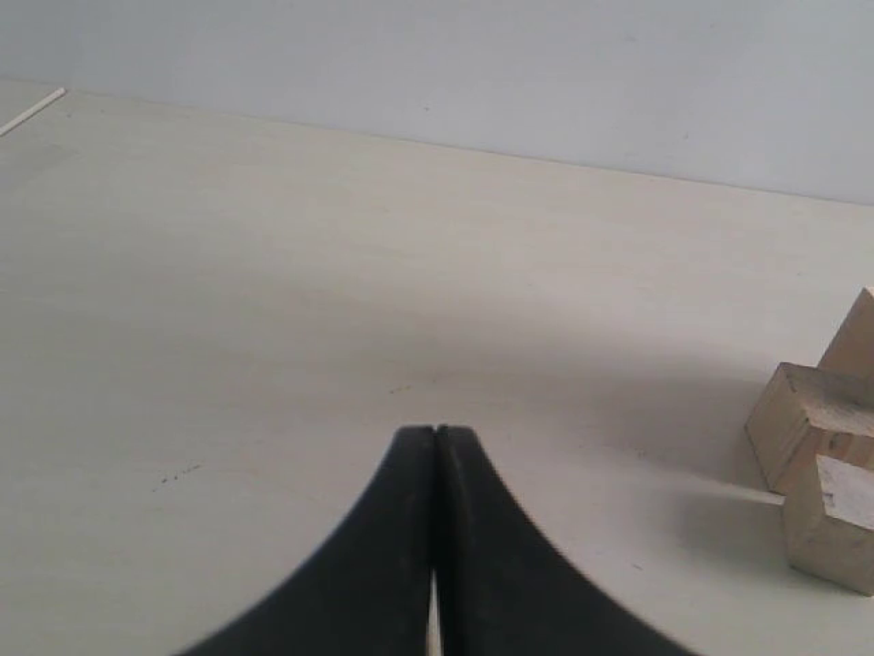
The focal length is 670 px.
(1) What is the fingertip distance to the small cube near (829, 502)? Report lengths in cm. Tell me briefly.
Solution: The fingertips are 25.7 cm from the small cube near (829, 502).
